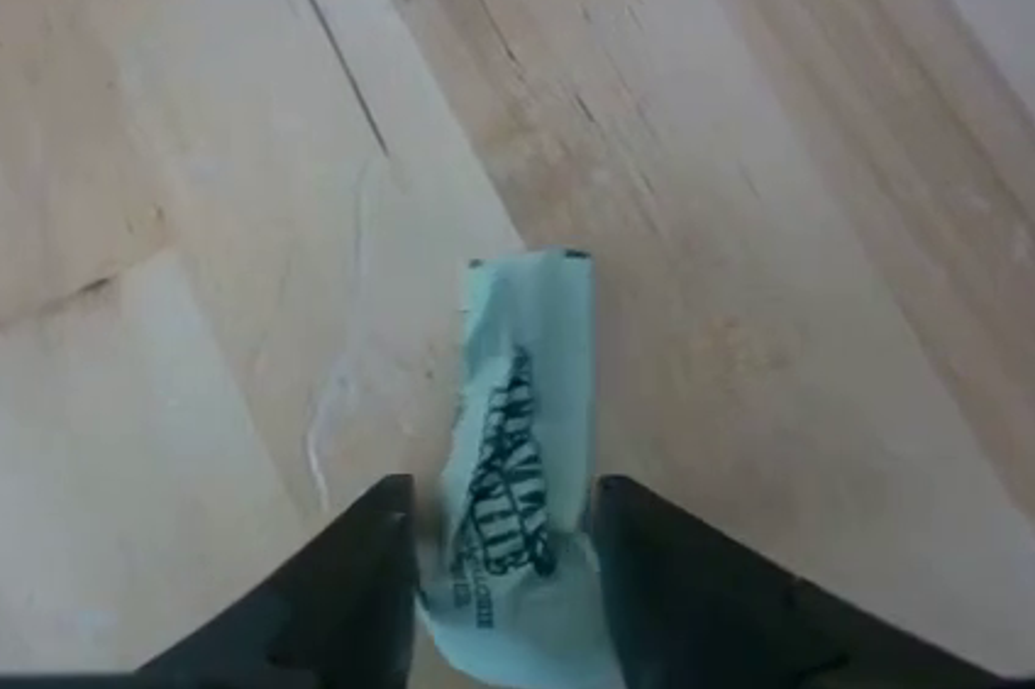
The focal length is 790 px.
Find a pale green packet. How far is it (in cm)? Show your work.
Position in the image: (508, 597)
Edges: (497, 260), (519, 687)
Size in pixels = sqrt((519 - 497)^2 + (687 - 260)^2) = 428 px
Physical size: about 5.5 cm
Distance from the camera = focal length * physical size / size in pixels = 790 * 5.5 / 428 = 10.2 cm
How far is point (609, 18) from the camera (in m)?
0.116
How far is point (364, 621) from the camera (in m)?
0.069
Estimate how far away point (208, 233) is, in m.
0.114
